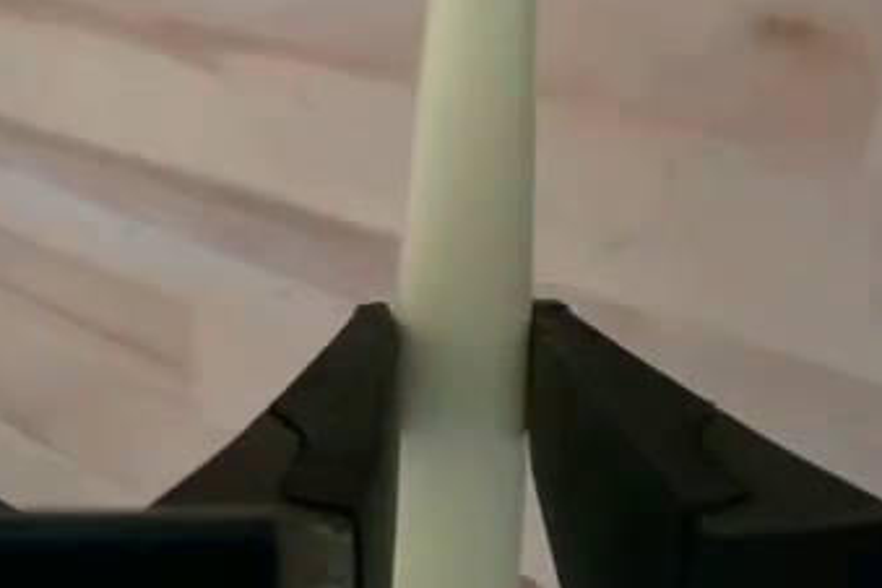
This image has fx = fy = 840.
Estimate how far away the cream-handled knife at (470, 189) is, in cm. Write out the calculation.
True size ≈ 1.5 cm
Endpoints: (411, 189), (533, 190)
Apparent size = √((533 − 411)² + (190 − 189)²) = 122 px
Distance = focal length × true size ÷ apparent size = 840 × 1.5 ÷ 122 = 10.3 cm
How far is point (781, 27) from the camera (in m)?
0.175
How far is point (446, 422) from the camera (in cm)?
10.4
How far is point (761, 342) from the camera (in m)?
0.194
